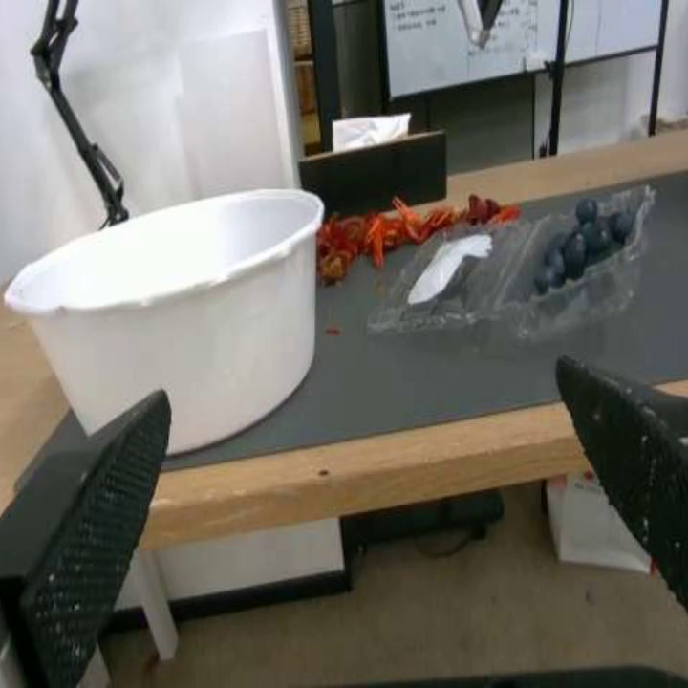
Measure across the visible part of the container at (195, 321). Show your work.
Physical size ≈ 17.7 cm
Endpoints: (55, 373), (315, 278)
Apparent size = √((315 - 55)² + (373 - 278)²) = 277 px
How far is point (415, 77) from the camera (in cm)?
245.1
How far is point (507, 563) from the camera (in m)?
1.182
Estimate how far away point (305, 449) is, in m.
0.297
